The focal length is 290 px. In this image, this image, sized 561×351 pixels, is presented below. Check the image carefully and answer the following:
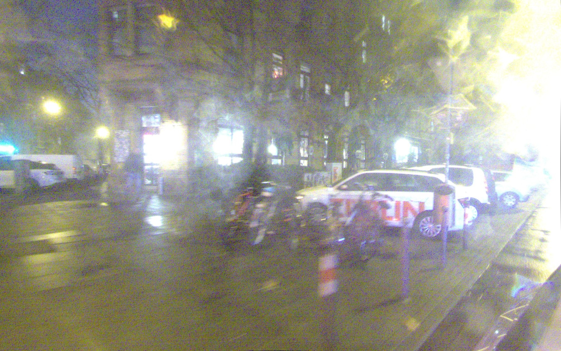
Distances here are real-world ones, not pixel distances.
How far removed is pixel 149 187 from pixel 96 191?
2.64m

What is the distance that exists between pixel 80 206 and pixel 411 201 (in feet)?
30.4

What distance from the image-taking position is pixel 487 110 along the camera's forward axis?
55.0m

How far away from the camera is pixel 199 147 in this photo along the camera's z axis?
40.9 feet

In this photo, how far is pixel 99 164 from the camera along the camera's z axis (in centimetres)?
2276

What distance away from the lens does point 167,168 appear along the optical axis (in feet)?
40.3

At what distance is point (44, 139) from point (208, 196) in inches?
2453

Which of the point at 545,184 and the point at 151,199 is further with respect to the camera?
the point at 545,184

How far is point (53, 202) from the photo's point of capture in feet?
31.7

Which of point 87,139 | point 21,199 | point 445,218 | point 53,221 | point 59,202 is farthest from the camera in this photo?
point 87,139

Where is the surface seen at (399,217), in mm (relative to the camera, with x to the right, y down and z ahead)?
(2728, 973, 6455)

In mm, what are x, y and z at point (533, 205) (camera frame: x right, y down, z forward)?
(11171, 1391, 12600)

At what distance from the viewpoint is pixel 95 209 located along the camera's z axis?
8.04 m

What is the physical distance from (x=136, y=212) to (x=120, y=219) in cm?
92

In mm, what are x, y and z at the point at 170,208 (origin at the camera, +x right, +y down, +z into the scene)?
(-3069, 1023, 8376)

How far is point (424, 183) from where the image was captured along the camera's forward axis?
20.7 feet

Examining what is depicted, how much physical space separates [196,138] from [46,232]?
7.23 metres

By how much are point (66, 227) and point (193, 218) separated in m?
2.56

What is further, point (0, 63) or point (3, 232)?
point (3, 232)

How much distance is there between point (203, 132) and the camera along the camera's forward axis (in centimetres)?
1258

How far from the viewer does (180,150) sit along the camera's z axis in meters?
12.2

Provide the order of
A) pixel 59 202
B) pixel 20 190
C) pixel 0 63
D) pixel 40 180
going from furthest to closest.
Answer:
pixel 40 180
pixel 20 190
pixel 59 202
pixel 0 63
